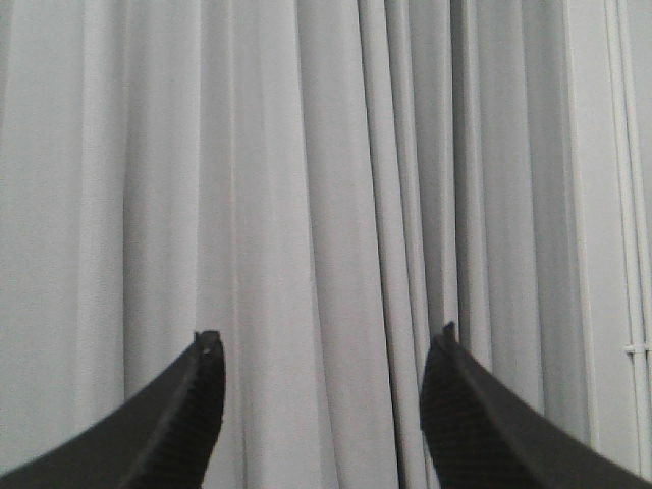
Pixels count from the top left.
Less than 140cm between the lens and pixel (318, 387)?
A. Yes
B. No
A
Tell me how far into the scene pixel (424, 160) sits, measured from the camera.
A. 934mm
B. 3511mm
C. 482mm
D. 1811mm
A
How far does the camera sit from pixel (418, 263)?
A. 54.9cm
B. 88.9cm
B
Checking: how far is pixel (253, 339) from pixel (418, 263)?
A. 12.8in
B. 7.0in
A
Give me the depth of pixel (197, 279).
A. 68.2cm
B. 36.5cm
A
